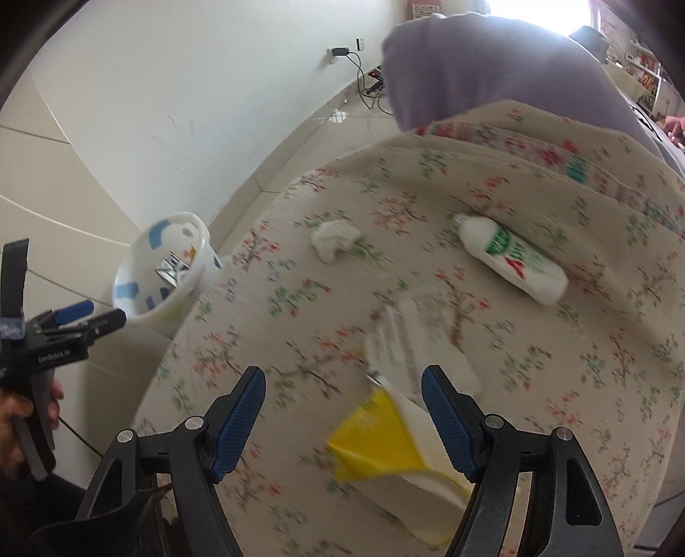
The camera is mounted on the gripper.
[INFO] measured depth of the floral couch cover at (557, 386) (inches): 6.2
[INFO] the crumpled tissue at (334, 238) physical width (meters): 0.040
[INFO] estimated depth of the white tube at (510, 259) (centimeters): 18.7
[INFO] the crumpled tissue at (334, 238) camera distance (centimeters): 22.3
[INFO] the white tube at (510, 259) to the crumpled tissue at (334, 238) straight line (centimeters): 15.2
